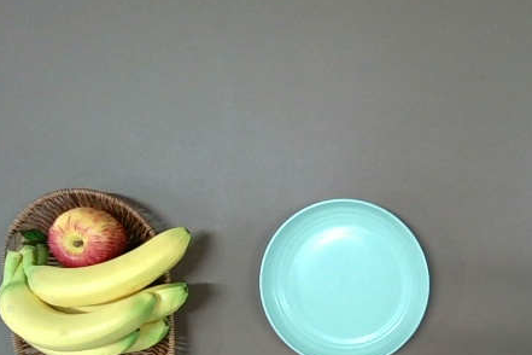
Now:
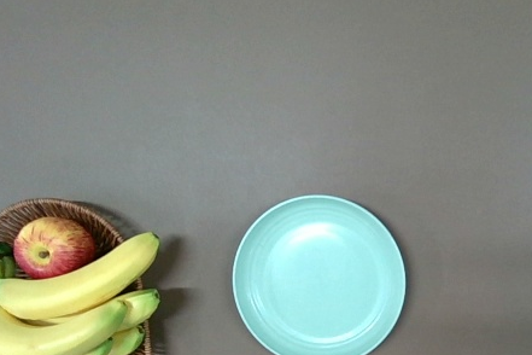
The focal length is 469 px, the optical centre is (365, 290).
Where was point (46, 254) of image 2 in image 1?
[80, 243]
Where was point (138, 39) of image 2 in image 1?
[180, 38]
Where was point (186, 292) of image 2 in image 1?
[212, 287]
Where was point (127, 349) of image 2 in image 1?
[152, 341]
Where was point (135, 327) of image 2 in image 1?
[162, 319]
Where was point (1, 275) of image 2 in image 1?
[34, 262]
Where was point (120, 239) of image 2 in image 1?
[151, 232]
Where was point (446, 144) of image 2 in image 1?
[475, 156]
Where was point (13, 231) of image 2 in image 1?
[47, 219]
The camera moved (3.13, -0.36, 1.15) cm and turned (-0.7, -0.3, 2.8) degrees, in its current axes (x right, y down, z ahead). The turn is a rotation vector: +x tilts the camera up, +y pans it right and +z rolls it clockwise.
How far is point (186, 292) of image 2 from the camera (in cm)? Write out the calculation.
In image 1: (212, 287)
Lens distortion: small
With the camera's turn undone = (212, 287) rotated by (0.7, 0.3, -2.8) degrees = (215, 289)
Shift in x = 215 − 186 = 29 px
Pixels from centre = 215 − 365 = -150 px
Depth = (focal length × move right − pixels from centre × move ahead) ÷ shift = (469 × 3.13 − (-150) × 1.15) ÷ 29 = (1467.97 − (-172.5)) ÷ 29 = 1640.47 ÷ 29 = 56.6 cm
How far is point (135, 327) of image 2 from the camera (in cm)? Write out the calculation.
In image 1: (162, 319)
Lens distortion: small
With the camera's turn undone = (162, 319) rotated by (0.7, 0.3, -2.8) degrees = (167, 323)
Shift in x = 167 − 135 = 32 px
Pixels from centre = 167 − 365 = -198 px
Depth = (focal length × move right − pixels from centre × move ahead) ÷ shift = (469 × 3.13 − (-198) × 1.15) ÷ 32 = (1467.97 − (-227.7)) ÷ 32 = 1695.67 ÷ 32 = 53.0 cm
